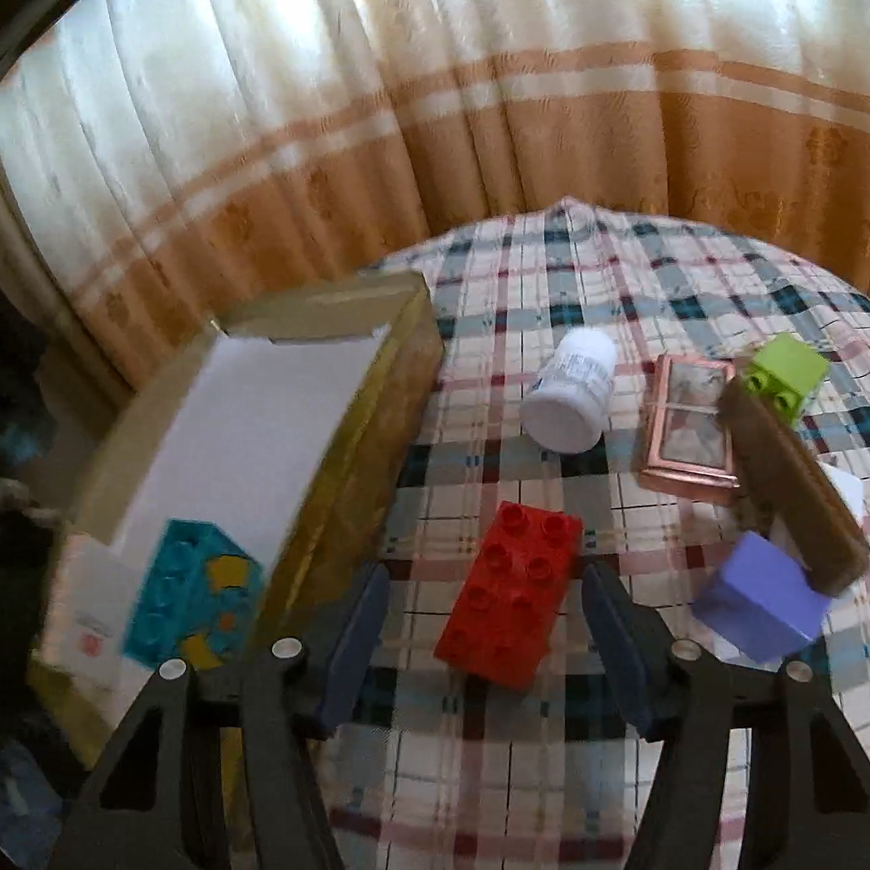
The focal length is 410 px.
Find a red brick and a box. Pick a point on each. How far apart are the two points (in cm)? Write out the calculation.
Red brick: at (509, 595), depth ≈ 13.0 cm
Box: at (257, 428), depth ≈ 22.2 cm
Offset in the image plane ≈ 15.8 cm
Depth offset = 22.2 - 13.0 = 9.2 cm
Total distance = √(offset in the image plane² + depth offset²) = √(15.8² + 9.2²) = 18.3 cm
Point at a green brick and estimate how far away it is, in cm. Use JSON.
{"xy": [786, 377], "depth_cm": 14.2}
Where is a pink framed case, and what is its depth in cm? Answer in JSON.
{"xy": [690, 425], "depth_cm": 15.7}
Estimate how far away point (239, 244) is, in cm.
51.3
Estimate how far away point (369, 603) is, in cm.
9.9
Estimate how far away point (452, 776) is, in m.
0.11
